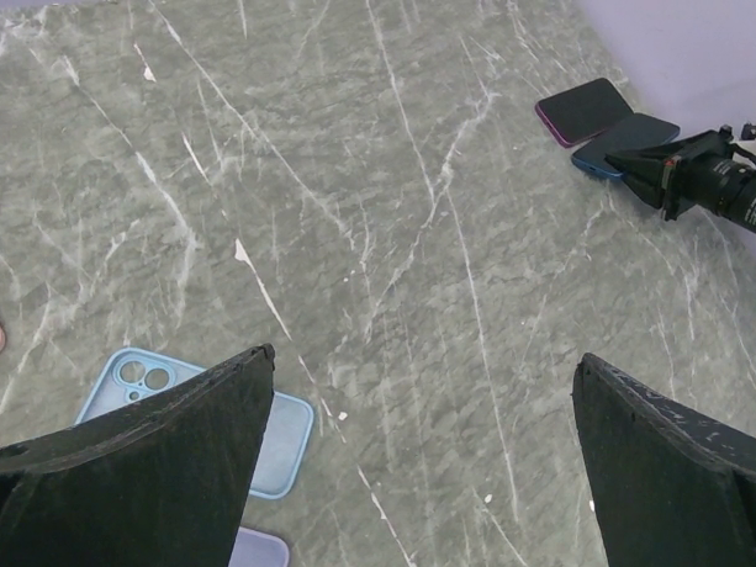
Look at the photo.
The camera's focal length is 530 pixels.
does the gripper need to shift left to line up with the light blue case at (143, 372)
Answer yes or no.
yes
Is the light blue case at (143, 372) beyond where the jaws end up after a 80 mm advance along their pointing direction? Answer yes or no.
yes
